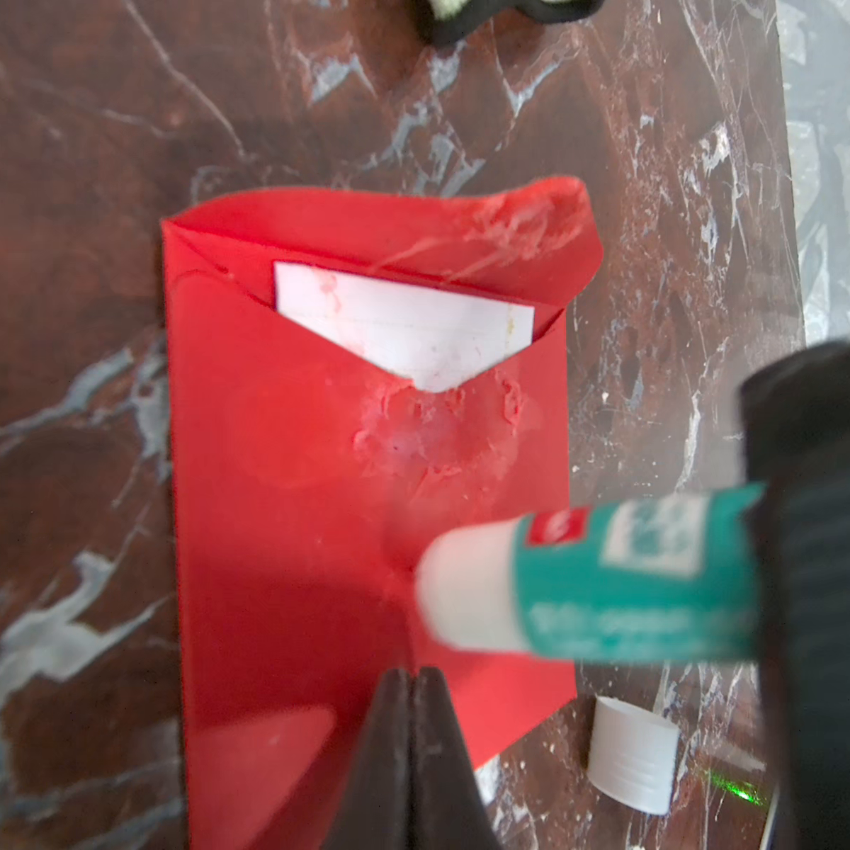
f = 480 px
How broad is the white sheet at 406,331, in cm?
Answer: 1.8 cm
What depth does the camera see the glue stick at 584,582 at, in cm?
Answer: 7.1 cm
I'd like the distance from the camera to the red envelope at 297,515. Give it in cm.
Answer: 8.4 cm
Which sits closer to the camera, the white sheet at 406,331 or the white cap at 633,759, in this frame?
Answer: the white sheet
